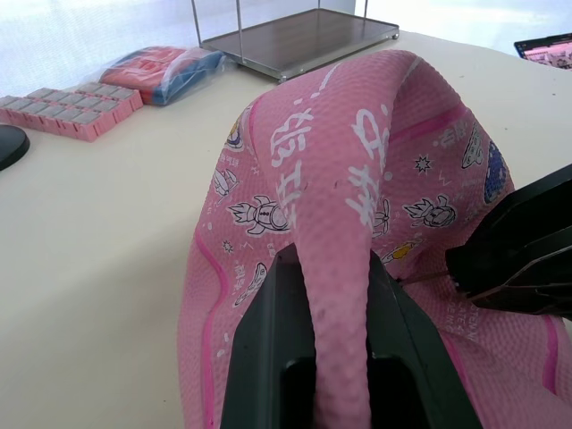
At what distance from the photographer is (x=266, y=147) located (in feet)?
0.26

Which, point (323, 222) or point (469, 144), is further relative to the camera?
point (469, 144)

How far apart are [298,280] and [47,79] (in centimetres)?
52.8

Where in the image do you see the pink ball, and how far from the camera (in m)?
[358,180], 0.064 m

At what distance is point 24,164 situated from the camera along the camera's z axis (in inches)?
13.19

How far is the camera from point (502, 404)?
9.3 cm

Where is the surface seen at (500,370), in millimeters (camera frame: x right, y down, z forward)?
(67, 49, 109)

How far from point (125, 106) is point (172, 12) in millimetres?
210

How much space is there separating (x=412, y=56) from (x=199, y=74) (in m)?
0.43

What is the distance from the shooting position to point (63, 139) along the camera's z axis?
0.37 m

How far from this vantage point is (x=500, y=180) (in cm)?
13.1

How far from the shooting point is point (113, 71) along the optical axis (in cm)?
43.9

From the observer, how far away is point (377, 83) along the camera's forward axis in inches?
3.20

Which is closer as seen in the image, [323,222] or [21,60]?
[323,222]

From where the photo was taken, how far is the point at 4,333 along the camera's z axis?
198 mm

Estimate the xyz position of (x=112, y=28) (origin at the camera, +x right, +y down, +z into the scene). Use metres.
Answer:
(-0.240, -0.256, 0.477)

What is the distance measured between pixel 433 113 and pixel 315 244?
0.07 metres

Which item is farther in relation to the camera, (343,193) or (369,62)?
(369,62)
